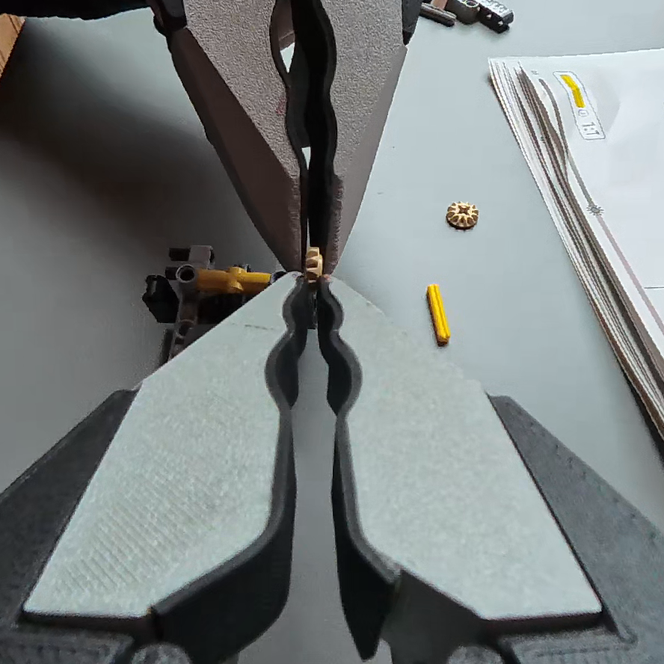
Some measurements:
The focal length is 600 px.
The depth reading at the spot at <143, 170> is 0.261 m.
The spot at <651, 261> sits 0.225 m from the camera.
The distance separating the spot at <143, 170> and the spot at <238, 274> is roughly 0.093 m.
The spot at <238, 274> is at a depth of 0.202 m.
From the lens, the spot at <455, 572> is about 0.069 m away.
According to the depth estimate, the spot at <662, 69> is 0.297 m from the camera.
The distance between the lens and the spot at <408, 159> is 0.267 m.
